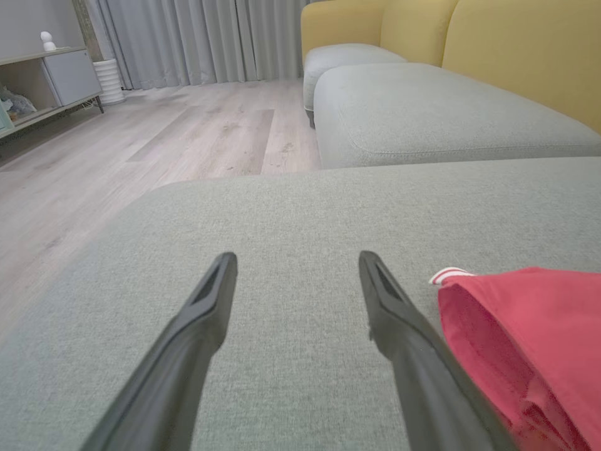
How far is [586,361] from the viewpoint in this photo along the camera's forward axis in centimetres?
12.5

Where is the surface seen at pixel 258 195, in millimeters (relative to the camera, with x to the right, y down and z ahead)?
(-54, -38, 395)

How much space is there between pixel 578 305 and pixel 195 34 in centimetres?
385.3

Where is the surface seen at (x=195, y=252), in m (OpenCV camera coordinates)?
(-0.104, 0.026, 0.299)

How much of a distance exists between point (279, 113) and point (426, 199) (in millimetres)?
2032

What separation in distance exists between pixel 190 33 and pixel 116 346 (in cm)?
375.7

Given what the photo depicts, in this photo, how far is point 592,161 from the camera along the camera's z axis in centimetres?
42.2

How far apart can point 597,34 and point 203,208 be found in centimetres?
94.5

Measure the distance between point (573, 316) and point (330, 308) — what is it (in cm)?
14.1

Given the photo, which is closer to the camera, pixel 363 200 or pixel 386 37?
pixel 363 200

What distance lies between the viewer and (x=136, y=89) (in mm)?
3427

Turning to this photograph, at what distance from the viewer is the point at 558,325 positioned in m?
0.144

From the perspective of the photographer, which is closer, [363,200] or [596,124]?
[363,200]

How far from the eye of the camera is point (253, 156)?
4.999ft

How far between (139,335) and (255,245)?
0.411 feet

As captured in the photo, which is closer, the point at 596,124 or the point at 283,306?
the point at 283,306

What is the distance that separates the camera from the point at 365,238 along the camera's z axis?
0.289m

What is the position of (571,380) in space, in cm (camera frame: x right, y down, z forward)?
(11.4, 6.5, 12.1)

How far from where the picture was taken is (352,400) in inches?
6.86

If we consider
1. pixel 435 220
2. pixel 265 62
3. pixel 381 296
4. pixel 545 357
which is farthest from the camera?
pixel 265 62

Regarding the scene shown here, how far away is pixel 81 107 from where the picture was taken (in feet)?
8.859

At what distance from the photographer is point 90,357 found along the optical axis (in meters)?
0.211

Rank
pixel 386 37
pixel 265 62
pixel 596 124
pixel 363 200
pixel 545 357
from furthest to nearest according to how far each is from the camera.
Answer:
pixel 265 62 > pixel 386 37 > pixel 596 124 > pixel 363 200 > pixel 545 357
